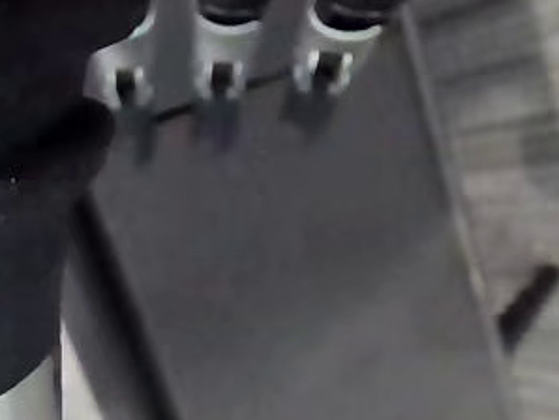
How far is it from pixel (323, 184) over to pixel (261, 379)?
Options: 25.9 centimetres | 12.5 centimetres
12.5 centimetres
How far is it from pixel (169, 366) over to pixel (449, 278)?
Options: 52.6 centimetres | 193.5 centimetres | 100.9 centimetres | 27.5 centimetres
27.5 centimetres
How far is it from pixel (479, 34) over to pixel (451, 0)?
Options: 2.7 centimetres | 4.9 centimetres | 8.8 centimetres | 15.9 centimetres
4.9 centimetres
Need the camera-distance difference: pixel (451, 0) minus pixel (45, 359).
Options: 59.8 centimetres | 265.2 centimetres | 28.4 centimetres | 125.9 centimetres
59.8 centimetres
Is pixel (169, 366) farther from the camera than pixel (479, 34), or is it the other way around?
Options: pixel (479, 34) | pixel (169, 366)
pixel (479, 34)
